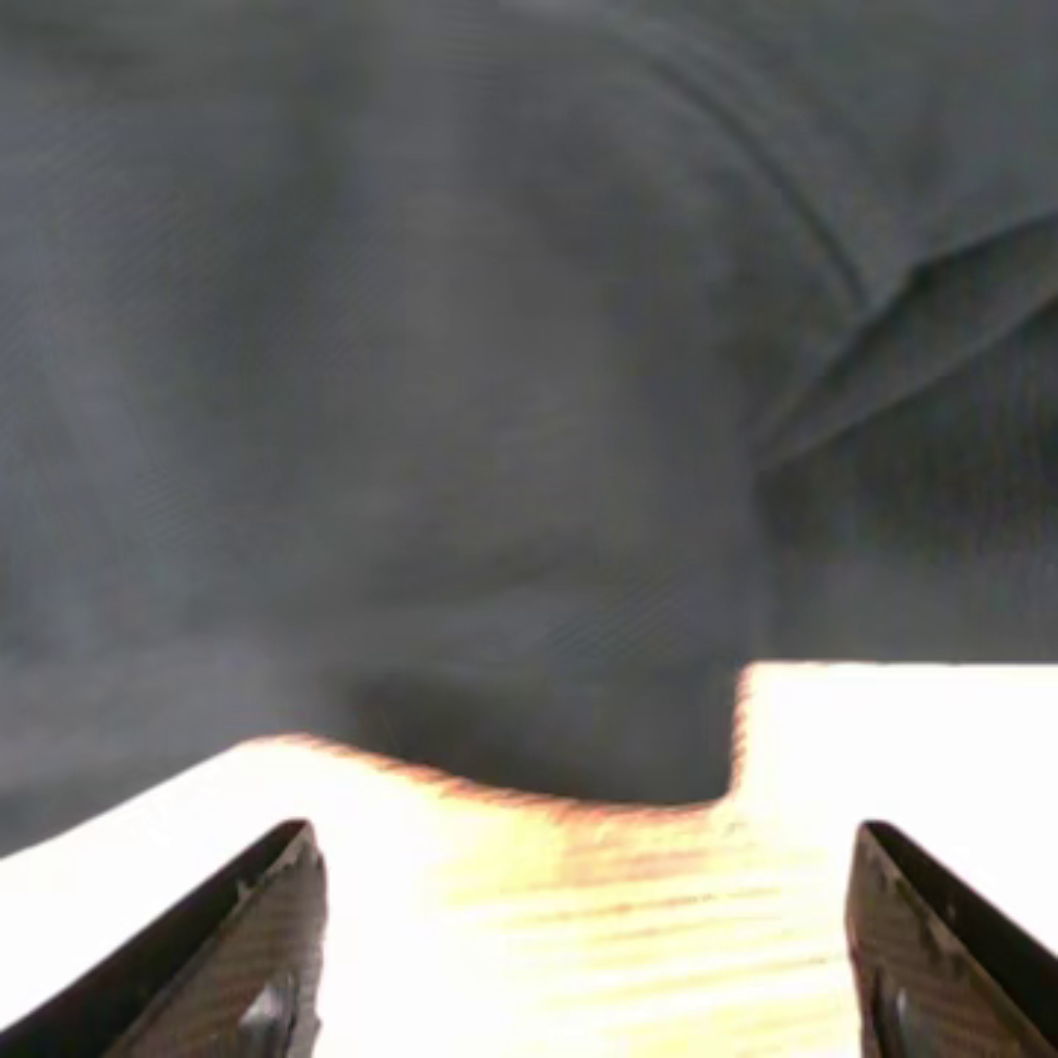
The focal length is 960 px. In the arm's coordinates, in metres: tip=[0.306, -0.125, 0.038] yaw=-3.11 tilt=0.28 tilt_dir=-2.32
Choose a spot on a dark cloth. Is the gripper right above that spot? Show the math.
Dark cloth: pixel (368, 371)
Where the gripper would land: (522, 672)
Error right in the picture ≈ -0.021 m
Error up in the picture ≈ 0.045 m
Picture right, in the arm's axes = (cos(yaw), sin(yaw)) = (cos(-3.11), sin(-3.11)) = (-1.000, -0.032)
Picture up, in the arm's axes = (-sin(yaw), cos(yaw)) = (0.032, -1.000)
Move = error right * picture right + error up * picture up = -0.021 * (-1.000, -0.032) + 0.045 * (0.032, -1.000) = (0.022, -0.044) m
New position = tip + move = (0.306, -0.125) + (0.022, -0.044) = (0.328, -0.169) m
Length of the move = sqrt(0.022^2 + (-0.044)^2) = 0.049 m
Lined up (within 0.02 m)? 0.049 >= 0.02, so no
